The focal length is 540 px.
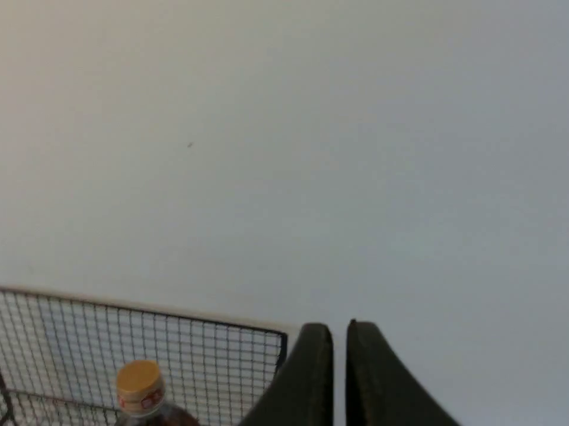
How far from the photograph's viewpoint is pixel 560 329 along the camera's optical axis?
54.8cm

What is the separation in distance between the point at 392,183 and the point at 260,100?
146 mm

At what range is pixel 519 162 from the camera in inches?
18.76

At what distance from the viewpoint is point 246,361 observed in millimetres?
645

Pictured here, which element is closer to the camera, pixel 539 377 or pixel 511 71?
pixel 511 71

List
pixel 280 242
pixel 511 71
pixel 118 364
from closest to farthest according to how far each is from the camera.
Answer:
pixel 511 71 → pixel 280 242 → pixel 118 364

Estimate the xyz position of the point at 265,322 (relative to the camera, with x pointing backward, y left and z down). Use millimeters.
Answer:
(-613, 21, 125)

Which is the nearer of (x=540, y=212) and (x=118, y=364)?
(x=540, y=212)

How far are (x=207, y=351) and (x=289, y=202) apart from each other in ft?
0.76

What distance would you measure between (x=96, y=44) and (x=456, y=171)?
0.34 m

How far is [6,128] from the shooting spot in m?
0.56

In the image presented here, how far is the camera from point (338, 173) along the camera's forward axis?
514mm

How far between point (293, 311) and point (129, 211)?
0.20 meters

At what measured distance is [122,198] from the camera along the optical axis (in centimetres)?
57.1

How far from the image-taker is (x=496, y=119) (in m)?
0.46

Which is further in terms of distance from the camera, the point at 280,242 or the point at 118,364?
the point at 118,364

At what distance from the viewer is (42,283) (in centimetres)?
64.9

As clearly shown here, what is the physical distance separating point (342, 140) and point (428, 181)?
0.09 meters

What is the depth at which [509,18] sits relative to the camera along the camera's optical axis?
1.376ft

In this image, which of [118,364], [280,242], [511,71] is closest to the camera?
[511,71]

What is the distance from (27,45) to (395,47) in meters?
0.33

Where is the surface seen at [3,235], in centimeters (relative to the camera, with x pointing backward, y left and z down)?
(-62.6, 31.2, 2.5)

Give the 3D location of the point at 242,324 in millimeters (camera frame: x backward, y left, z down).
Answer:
(-618, 48, 128)
